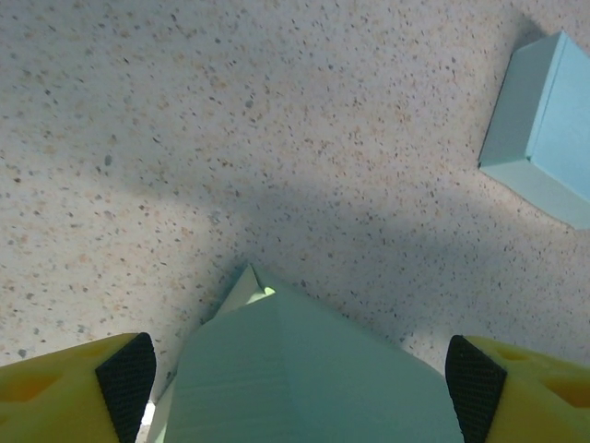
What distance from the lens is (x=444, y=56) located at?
0.896 ft

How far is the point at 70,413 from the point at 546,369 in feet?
0.291

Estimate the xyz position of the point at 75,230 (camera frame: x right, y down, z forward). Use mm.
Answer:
(-113, 5, 184)

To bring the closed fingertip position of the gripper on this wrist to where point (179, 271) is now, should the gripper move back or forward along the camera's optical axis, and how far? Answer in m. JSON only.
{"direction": "forward", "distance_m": 0.113}

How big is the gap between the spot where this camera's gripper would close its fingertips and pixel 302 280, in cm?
14.4

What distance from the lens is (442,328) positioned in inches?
11.37

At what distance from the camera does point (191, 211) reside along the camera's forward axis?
0.206 m

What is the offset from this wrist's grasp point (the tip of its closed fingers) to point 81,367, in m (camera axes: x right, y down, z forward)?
(-0.043, -0.005, -0.023)

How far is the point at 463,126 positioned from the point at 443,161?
3.5 centimetres

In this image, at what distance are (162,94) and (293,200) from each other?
9.8cm

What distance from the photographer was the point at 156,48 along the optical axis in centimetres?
19.4

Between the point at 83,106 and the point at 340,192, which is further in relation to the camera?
the point at 340,192

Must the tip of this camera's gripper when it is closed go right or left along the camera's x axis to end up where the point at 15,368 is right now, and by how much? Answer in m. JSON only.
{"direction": "left", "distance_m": 0.056}

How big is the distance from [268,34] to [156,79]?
2.91 inches

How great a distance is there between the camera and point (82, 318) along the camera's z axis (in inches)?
7.37

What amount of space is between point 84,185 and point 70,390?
148 millimetres

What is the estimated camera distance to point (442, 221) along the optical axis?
0.282m

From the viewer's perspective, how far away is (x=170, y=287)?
0.204 metres

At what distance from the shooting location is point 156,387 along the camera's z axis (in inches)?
8.04

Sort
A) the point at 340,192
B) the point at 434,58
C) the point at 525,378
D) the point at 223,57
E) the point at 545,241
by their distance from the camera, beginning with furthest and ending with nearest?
the point at 545,241 → the point at 434,58 → the point at 340,192 → the point at 223,57 → the point at 525,378

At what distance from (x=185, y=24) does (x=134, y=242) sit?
12.4cm

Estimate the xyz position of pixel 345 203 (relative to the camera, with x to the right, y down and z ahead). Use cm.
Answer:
(3.4, -1.2, 24.6)

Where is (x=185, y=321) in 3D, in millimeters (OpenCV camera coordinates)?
(-64, 59, 209)

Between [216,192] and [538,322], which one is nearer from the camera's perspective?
[216,192]

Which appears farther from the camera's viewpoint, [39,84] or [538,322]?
[538,322]

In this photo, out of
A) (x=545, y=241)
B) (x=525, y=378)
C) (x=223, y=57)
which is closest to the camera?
(x=525, y=378)

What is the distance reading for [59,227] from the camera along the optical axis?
0.593 ft
